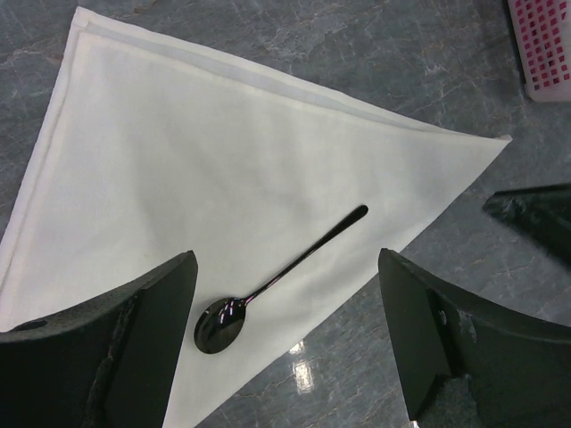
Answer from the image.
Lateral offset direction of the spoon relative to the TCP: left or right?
left
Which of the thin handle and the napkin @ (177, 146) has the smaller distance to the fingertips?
napkin
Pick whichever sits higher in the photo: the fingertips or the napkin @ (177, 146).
the napkin @ (177, 146)
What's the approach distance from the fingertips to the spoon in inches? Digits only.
1.4
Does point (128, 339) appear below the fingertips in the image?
yes
